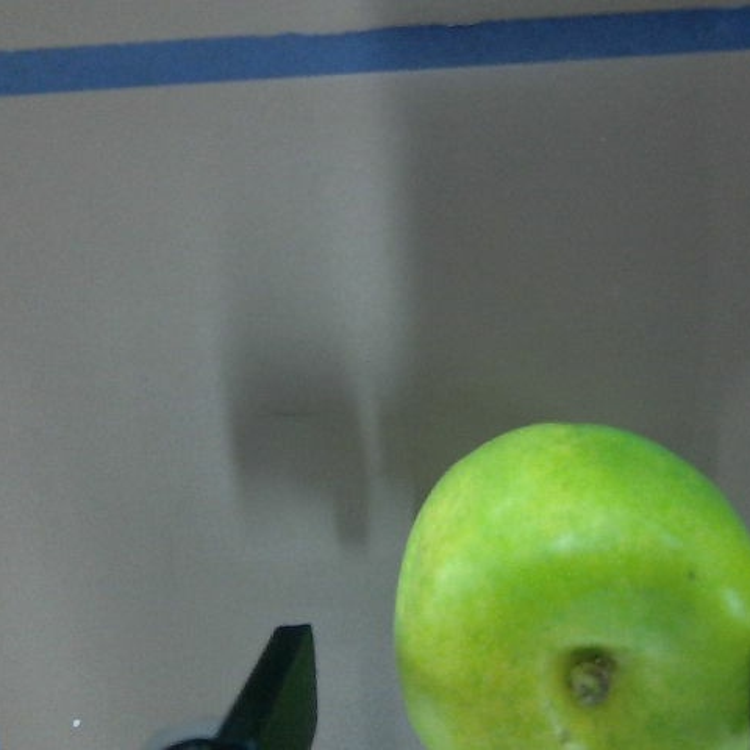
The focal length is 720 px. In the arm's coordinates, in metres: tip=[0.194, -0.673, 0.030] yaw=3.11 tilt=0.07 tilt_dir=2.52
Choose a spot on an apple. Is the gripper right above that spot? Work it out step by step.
Apple: at (589, 602)
Spot straight below the gripper: (530, 637)
Gap right in the picture ≈ 0.006 m
Gap up in the picture ≈ 0.022 m
Picture right, in the arm's axes = (cos(yaw), sin(yaw)) = (cos(3.11), sin(3.11)) = (-1.000, 0.032)
Picture up, in the arm's axes = (-sin(yaw), cos(yaw)) = (-0.032, -1.000)
Move = gap right * picture right + gap up * picture up = 0.006 * (-1.000, 0.032) + 0.022 * (-0.032, -1.000) = (-0.007, -0.022) m
Target = tip + move = (0.194, -0.673) + (-0.007, -0.022) = (0.187, -0.695) m
Length of the move = sqrt((-0.007)^2 + (-0.022)^2) = 0.023 m
Lined up (within 0.02 m)? 0.023 >= 0.02, so no
